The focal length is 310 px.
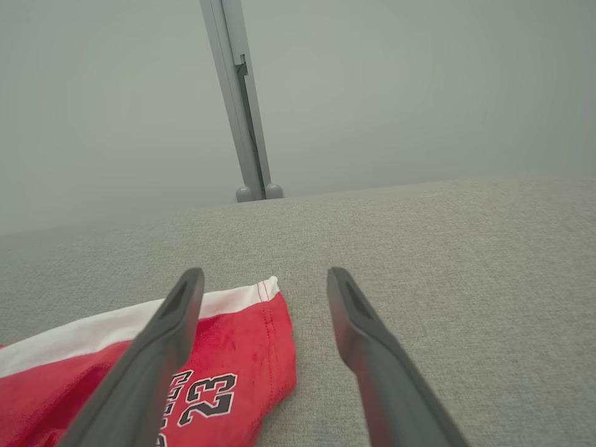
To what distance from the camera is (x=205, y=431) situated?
0.438ft

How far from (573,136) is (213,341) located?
0.80 m

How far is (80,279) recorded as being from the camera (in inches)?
11.16

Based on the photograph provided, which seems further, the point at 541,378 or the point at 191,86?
the point at 191,86

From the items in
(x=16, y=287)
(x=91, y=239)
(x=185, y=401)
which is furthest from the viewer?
(x=91, y=239)

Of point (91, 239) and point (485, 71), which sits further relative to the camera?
point (485, 71)

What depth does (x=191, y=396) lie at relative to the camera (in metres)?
0.16

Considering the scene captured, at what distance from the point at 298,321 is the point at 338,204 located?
0.626 feet

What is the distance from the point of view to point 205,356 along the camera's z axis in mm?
189

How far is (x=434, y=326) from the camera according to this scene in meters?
0.21

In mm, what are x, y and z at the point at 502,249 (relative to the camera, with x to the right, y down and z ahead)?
(165, 22, 267)

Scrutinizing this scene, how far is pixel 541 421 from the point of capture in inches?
6.04

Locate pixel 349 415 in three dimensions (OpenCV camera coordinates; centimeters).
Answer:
(2.8, 10.4, 16.2)

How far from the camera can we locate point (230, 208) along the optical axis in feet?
1.29

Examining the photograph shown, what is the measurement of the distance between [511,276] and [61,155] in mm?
872

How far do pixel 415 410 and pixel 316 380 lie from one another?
13.0cm

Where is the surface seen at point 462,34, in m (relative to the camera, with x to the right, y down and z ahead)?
(0.275, -0.318, 0.569)

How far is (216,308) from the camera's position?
0.716 feet

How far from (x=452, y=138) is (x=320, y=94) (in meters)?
0.28

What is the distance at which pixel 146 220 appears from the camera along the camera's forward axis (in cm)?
39.6

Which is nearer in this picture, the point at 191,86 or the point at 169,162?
the point at 191,86

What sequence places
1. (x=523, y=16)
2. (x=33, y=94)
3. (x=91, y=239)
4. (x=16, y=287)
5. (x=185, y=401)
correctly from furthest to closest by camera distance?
(x=33, y=94) > (x=523, y=16) > (x=91, y=239) > (x=16, y=287) > (x=185, y=401)

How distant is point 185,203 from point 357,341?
2.445ft
